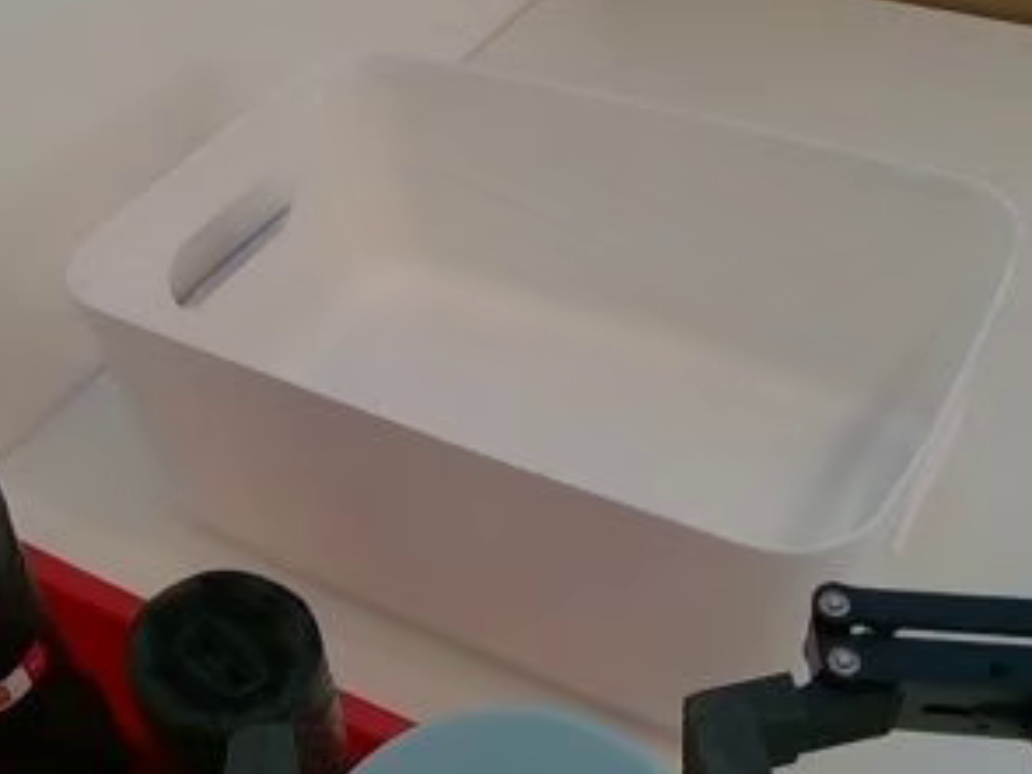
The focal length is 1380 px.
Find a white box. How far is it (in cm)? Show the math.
Position in the image: (564, 369)
Edges: (409, 618), (605, 101)
Apparent span = √((605 - 409)² + (618 - 101)²) = 553 px
Actual span ≈ 21.6 cm
Distance = focal length · actual span / apparent span = 1380 · 21.6 / 553 = 53.9 cm
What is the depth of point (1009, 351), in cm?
59.1
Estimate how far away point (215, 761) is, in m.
0.29
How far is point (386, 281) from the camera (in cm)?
64.8
